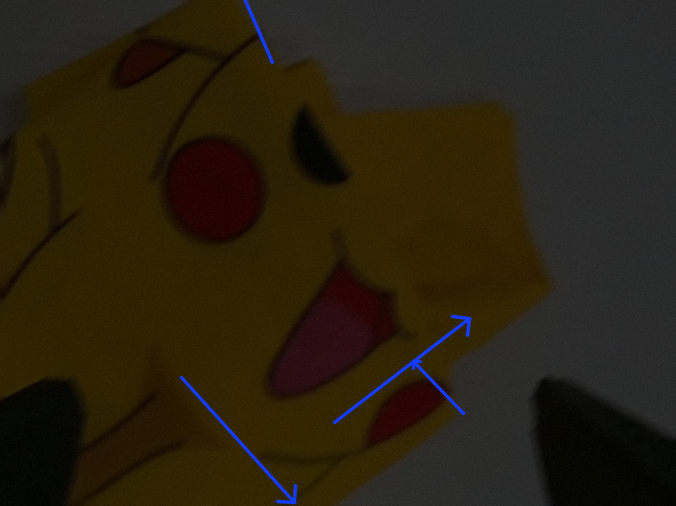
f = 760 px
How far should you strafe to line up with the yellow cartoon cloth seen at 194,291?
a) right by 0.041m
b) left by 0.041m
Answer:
b) left by 0.041m
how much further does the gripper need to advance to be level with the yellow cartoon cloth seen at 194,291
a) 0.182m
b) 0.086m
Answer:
b) 0.086m
